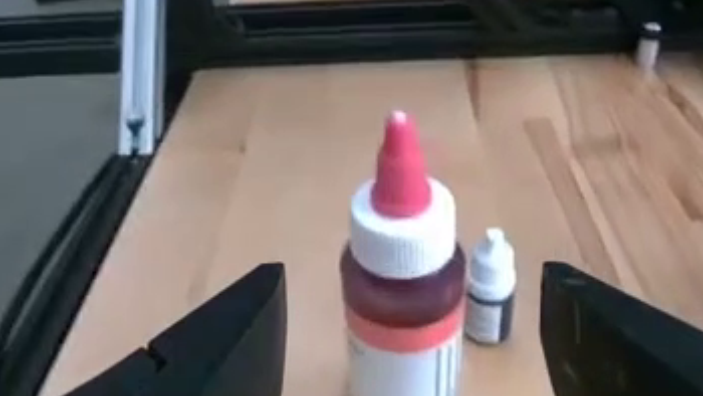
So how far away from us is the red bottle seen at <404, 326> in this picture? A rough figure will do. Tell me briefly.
17 centimetres.
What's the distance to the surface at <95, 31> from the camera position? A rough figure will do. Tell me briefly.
Approximately 49 centimetres.
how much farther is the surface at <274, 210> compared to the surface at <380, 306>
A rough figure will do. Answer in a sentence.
The surface at <274, 210> is farther by 15 centimetres.
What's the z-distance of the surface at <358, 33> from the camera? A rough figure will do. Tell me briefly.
45 centimetres from the camera.
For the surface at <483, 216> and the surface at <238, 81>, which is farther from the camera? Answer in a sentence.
The surface at <238, 81> is the farther one.
